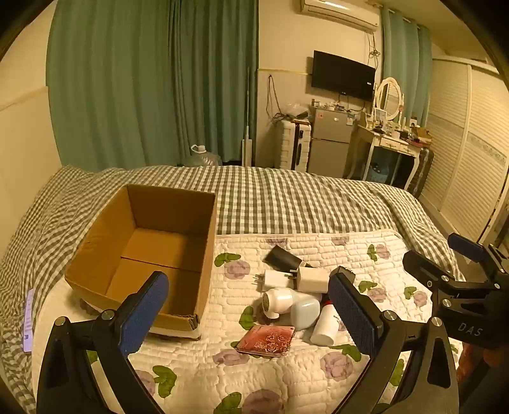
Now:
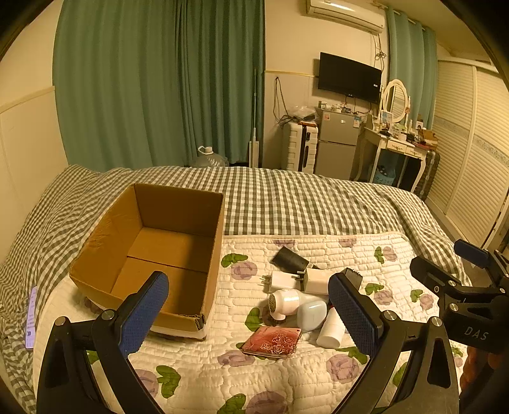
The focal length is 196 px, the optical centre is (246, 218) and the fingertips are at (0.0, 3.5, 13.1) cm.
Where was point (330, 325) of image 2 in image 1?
[323, 323]
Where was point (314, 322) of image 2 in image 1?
[307, 320]
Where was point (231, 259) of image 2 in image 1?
[224, 258]
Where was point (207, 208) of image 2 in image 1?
[199, 208]
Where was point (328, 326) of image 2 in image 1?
[321, 324]
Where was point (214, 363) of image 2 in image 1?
[209, 362]
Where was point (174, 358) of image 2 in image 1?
[170, 358]
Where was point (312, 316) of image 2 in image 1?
[305, 314]
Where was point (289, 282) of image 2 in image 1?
[282, 280]
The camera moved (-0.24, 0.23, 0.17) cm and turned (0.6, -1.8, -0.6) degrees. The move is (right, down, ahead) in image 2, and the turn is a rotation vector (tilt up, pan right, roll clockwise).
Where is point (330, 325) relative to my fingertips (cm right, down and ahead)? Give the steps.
Match in image 1: (323, 323)
Lens distortion: too large to triangulate
Depth ≈ 22.9 cm
Right of the camera ≈ 11.8 cm
Down from the camera ≈ 15.2 cm
From the fingertips = (right, down, depth) - fingertips = (11.8, 15.2, 22.9) - (0.0, 3.5, 13.1) = (11.8, 11.7, 9.8) cm
Would the fingertips close on that exact spot? no
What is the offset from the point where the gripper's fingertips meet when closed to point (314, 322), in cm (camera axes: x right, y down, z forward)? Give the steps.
Match in image 1: (307, 320)
Lens distortion: too large to triangulate
Depth ≈ 24.9 cm
Right of the camera ≈ 10.0 cm
Down from the camera ≈ 15.5 cm
From the fingertips = (right, down, depth) - fingertips = (10.0, 15.5, 24.9) - (0.0, 3.5, 13.1) = (10.0, 12.0, 11.8) cm
Would the fingertips close on that exact spot? no
